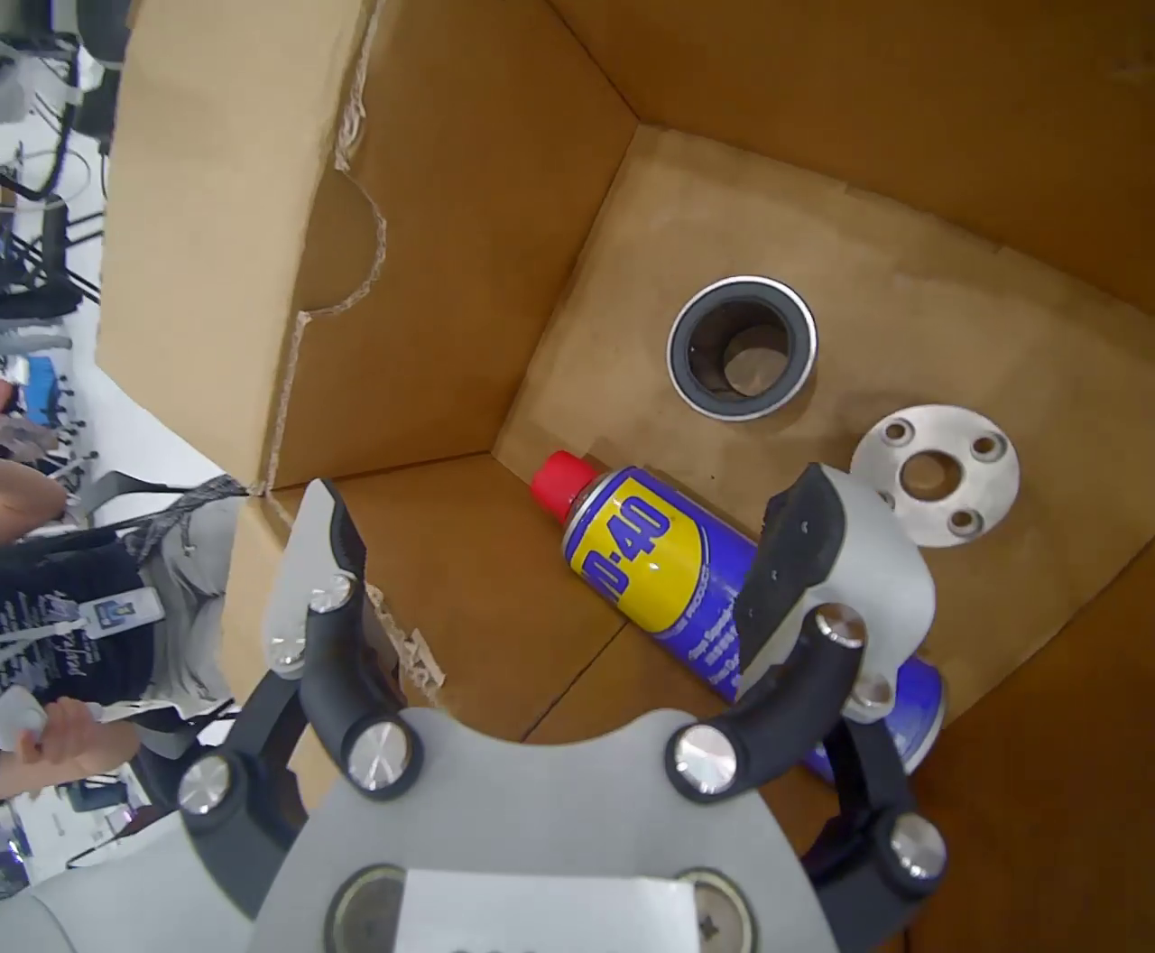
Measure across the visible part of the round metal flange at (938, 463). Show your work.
Real size ≈ 5.6 cm
Edges: (893, 414), (994, 526)
Apparent size = √((994 - 893)² + (526 - 414)²) = 151 px
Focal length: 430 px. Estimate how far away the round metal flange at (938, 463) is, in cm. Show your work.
Depth = focal length × real size / apparent size = 430 × 5.6 / 151 = 15.9 cm
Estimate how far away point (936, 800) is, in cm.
15.8
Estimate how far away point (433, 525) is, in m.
0.22
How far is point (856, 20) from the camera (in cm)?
9.2
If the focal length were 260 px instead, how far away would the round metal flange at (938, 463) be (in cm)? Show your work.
Depth = focal length × real size / apparent size = 260 × 5.6 / 151 = 9.6 cm
